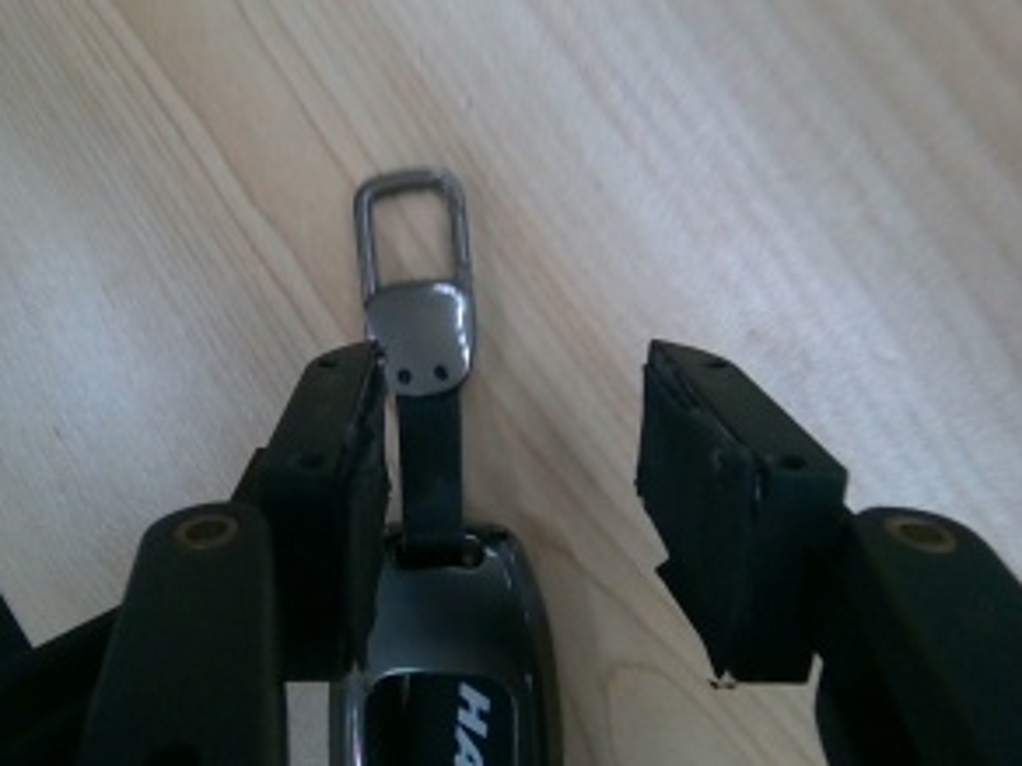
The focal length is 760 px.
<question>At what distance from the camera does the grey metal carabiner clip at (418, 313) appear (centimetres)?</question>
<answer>About 14.0cm</answer>
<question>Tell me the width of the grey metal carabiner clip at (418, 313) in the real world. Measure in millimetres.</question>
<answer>About 21mm</answer>
